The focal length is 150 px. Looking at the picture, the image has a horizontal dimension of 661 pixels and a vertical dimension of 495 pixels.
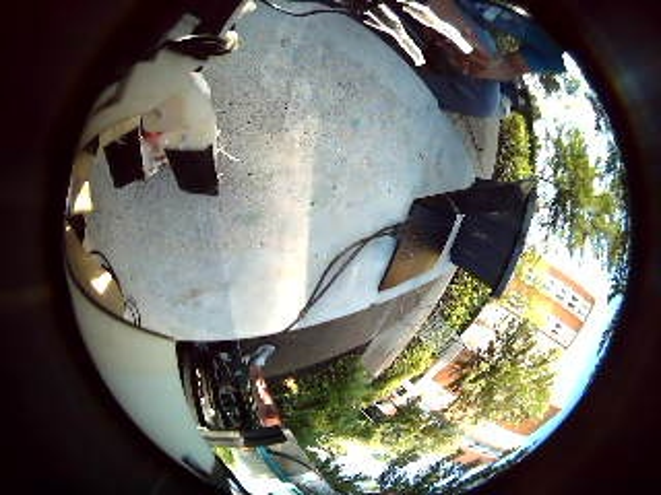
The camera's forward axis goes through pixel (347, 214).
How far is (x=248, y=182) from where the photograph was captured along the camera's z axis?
146 millimetres

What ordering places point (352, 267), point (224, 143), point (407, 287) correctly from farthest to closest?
point (407, 287) → point (352, 267) → point (224, 143)

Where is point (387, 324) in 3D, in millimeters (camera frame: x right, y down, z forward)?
(577, 1326, 1874)

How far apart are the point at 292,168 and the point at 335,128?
76mm

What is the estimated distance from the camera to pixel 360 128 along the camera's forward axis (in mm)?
195

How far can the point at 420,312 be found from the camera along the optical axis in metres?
2.631

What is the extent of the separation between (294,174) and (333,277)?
178mm

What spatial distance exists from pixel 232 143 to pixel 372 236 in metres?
0.244

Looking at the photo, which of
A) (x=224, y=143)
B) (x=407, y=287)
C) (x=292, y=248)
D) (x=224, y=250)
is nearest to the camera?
(x=224, y=143)

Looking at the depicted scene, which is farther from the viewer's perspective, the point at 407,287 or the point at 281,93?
the point at 407,287

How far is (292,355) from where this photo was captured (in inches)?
42.40

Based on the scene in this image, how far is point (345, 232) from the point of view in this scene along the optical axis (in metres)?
0.249

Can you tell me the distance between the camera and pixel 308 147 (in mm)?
168

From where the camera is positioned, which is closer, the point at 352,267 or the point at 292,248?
the point at 292,248

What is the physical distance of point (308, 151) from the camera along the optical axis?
0.560ft

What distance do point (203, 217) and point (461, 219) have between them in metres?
0.846

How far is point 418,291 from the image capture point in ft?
6.619

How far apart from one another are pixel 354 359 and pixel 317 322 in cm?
203.1

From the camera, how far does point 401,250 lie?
0.346 m

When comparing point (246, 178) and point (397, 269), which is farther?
point (397, 269)

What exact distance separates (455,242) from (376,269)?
0.542 m

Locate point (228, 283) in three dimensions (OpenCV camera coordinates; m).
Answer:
(-0.157, 0.075, 0.170)

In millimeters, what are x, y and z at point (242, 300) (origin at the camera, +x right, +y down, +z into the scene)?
(-152, 107, 190)
